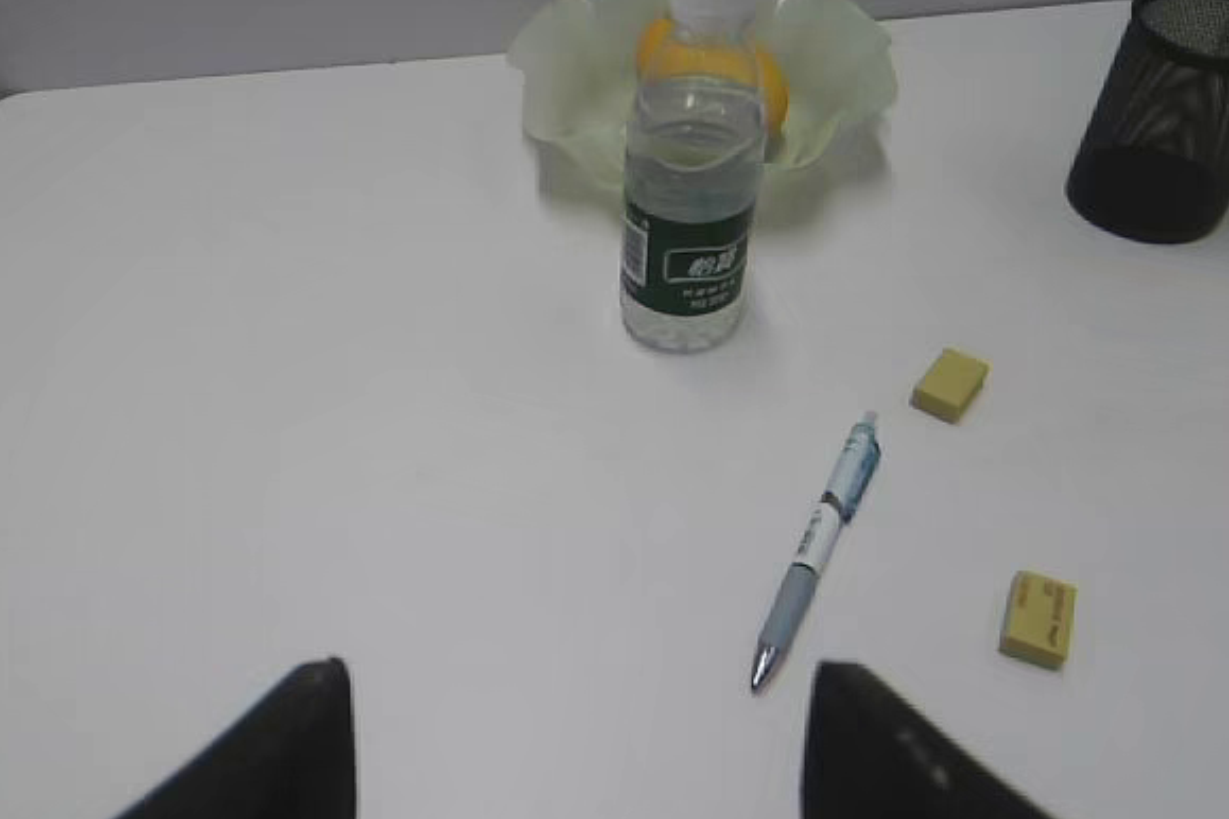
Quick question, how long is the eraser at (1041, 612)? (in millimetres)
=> I'd put the eraser at (1041, 612) at 33 millimetres.
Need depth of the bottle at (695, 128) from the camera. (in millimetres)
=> Estimated at 420 millimetres.
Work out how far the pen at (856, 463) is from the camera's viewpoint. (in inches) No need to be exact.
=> Looks like 17 inches.
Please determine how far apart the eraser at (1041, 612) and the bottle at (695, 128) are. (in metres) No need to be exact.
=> Somewhere around 0.23 metres.
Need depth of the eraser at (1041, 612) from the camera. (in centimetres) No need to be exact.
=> The eraser at (1041, 612) sits about 39 centimetres away.
